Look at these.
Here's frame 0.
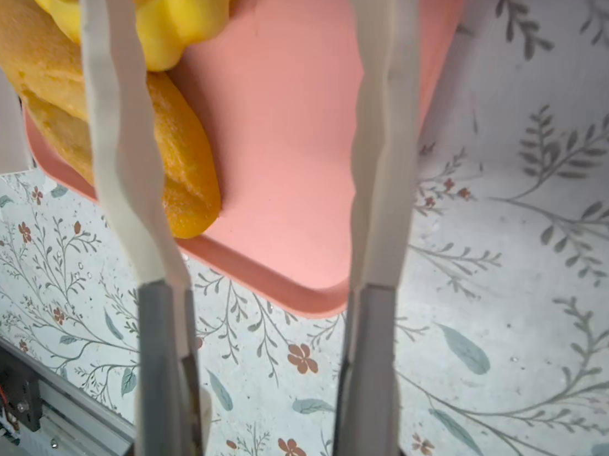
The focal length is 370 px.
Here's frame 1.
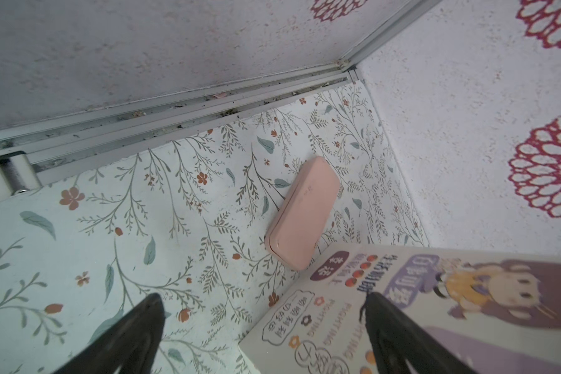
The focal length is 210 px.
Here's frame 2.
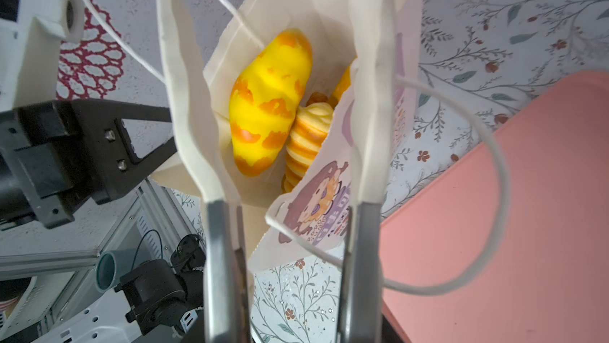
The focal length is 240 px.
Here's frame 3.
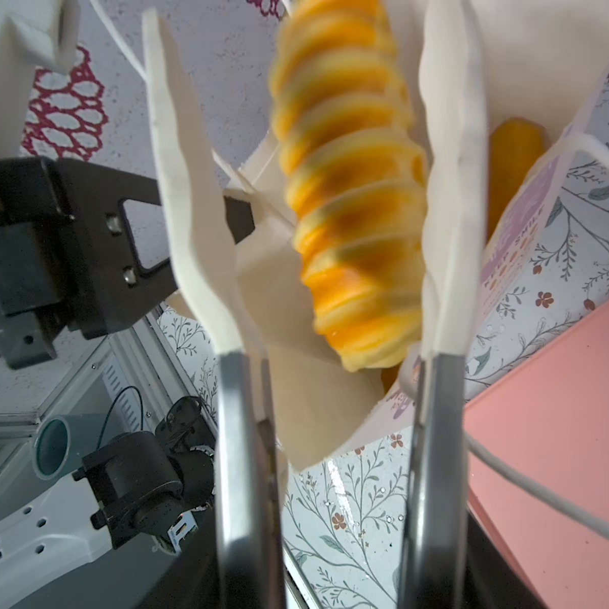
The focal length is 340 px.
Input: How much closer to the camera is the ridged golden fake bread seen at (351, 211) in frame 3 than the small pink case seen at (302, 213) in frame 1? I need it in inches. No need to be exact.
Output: 7 inches
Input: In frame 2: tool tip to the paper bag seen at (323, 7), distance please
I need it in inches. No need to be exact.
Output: 9 inches
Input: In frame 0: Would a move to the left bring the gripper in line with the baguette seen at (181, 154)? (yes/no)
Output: yes
